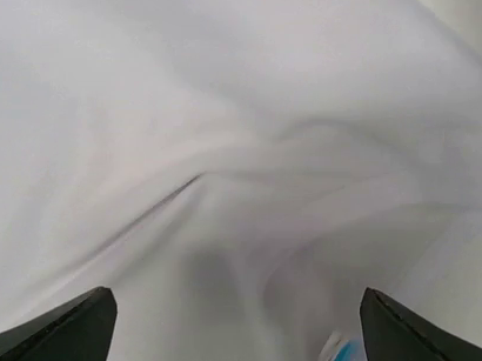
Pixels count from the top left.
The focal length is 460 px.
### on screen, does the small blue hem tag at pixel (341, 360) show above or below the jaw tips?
below

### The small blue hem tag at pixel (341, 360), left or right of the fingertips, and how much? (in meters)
0.044 m right

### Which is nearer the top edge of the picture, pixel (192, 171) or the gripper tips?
pixel (192, 171)

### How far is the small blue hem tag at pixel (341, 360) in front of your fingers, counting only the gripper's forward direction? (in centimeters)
around 1.0 cm

